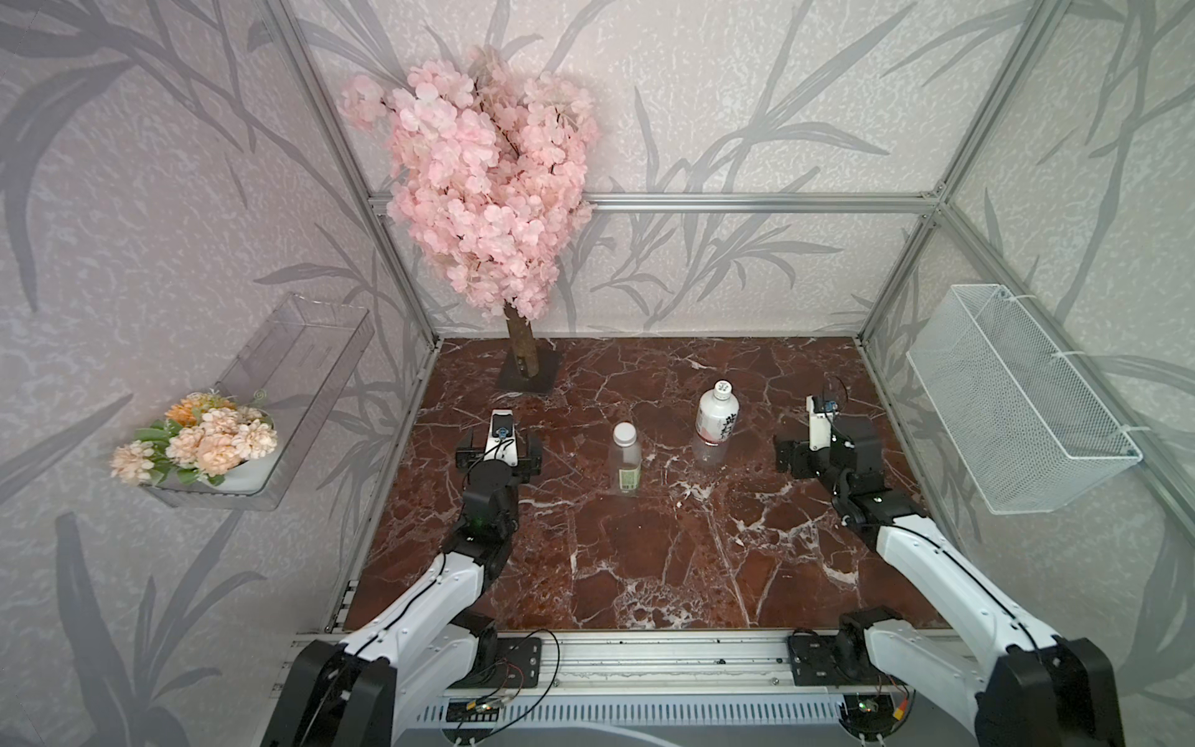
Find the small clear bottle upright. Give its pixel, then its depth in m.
(625, 450), 0.914 m
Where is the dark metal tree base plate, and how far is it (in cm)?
(511, 378), 113.5 cm
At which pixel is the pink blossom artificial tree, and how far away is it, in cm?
(508, 217), 65.0 cm
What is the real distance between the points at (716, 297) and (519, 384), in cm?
54.9
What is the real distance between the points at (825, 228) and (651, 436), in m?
0.614
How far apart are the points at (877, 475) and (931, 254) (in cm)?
65.5
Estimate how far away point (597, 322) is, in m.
1.247
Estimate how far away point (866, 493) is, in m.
0.643
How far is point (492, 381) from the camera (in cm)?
114.2
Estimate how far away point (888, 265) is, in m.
1.112
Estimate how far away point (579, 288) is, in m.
1.160
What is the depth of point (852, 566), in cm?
85.2
